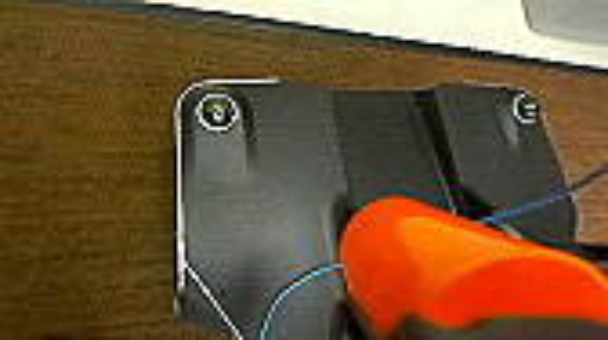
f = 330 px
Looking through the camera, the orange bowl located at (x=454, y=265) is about 12.0cm away.
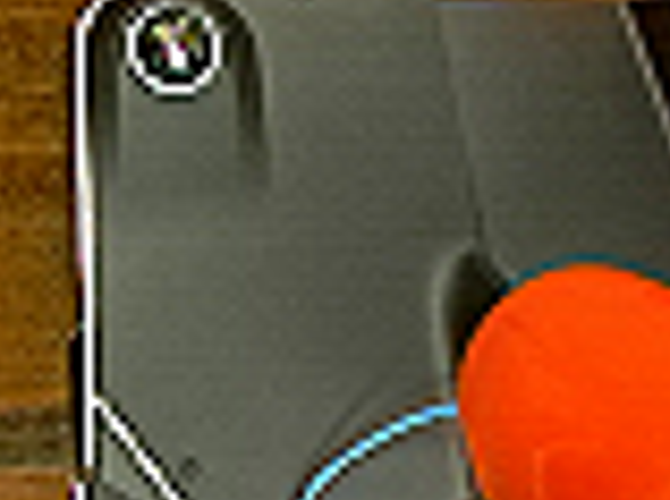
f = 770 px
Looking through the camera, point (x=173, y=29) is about 44.5cm away.
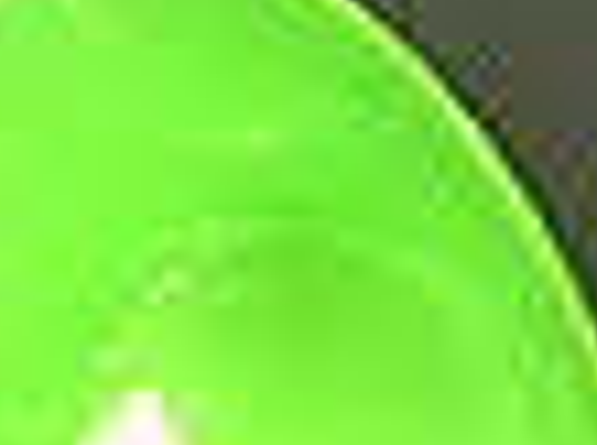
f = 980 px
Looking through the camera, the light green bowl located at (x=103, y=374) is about 19.2cm away.
